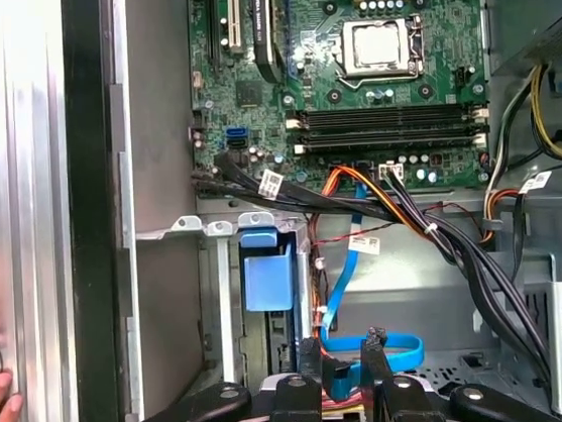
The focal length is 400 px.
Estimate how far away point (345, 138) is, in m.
0.32
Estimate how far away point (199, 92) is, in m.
0.33
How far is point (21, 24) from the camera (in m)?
0.36
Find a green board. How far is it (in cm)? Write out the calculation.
Location: (231, 95)
Edge pixels: (192, 70), (483, 70)
Size in pixels = 483 − 192 = 291 px
Physical size ≈ 24.2 cm
Depth = focal length × physical size ÷ size in pixels = 400 × 24.2 ÷ 291 = 33.3 cm
